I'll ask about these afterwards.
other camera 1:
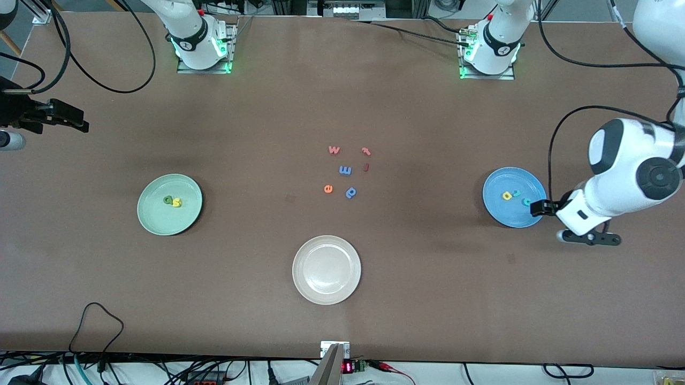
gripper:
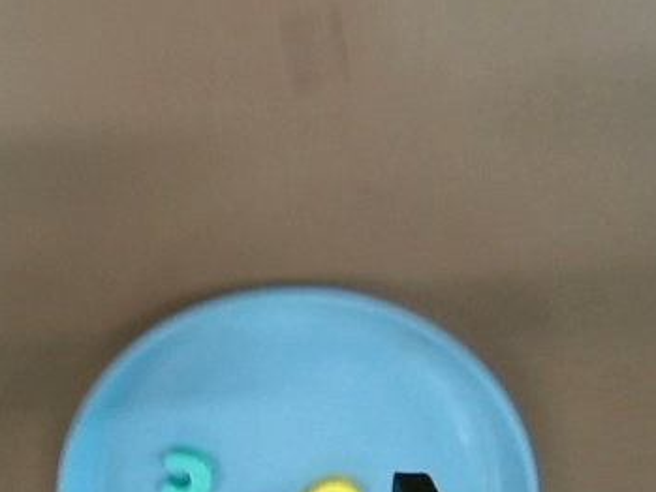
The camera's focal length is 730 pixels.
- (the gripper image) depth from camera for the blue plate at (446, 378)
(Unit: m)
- 0.319m
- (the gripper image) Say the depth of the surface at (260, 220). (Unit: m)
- 0.303m
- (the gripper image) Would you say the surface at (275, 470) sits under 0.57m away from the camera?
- yes
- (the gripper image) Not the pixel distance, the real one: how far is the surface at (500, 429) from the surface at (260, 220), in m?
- 0.131m
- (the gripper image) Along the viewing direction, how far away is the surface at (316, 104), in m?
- 0.292m
